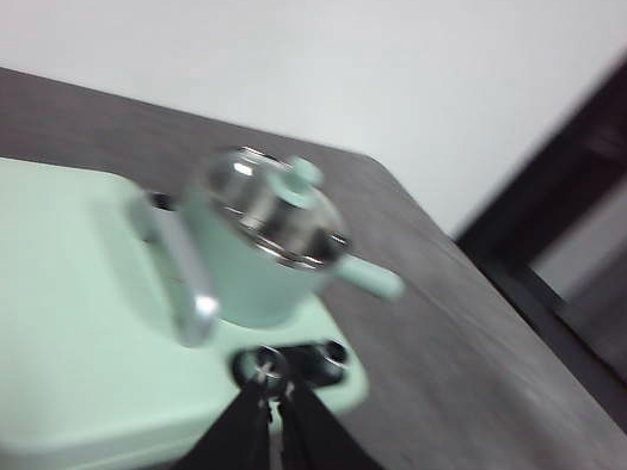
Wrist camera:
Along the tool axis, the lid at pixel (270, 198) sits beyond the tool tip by 354 millimeters.
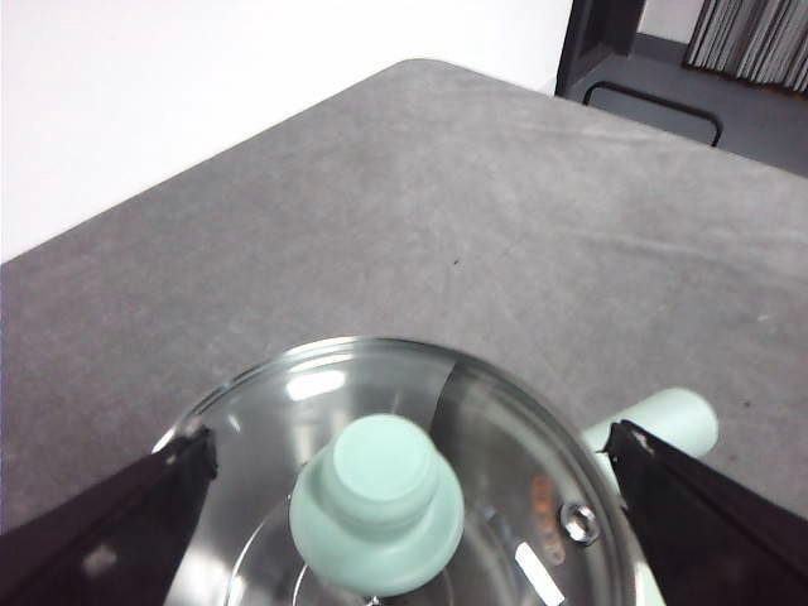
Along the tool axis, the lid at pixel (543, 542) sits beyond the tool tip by 40 millimeters.
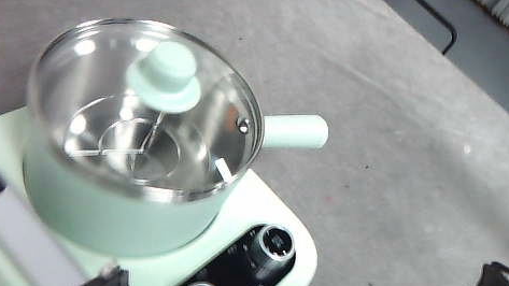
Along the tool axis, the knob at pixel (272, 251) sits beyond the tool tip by 249 millimeters.
